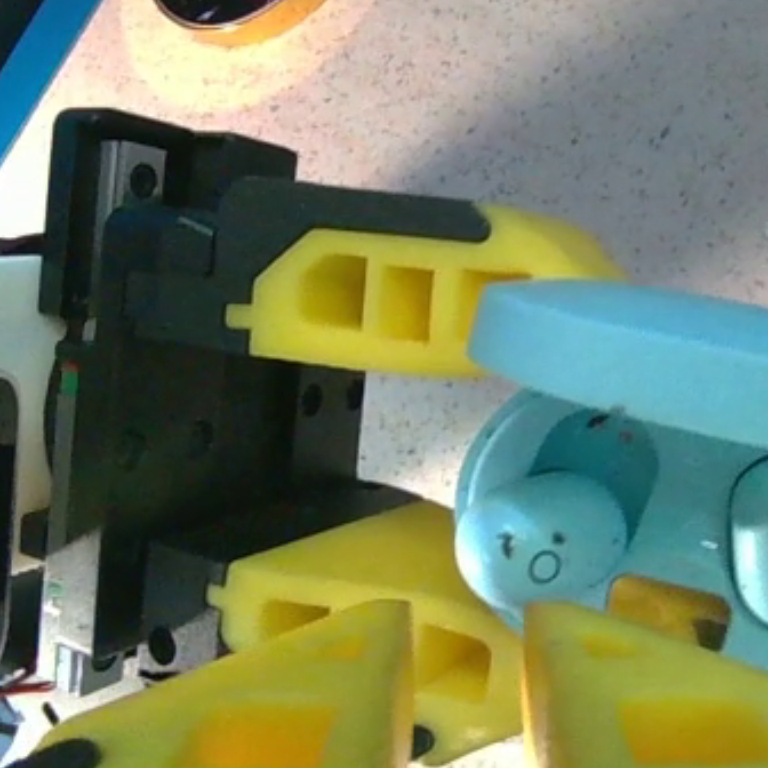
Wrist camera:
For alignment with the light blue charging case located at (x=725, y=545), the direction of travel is right.
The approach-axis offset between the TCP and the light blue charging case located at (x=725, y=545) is 19 mm.
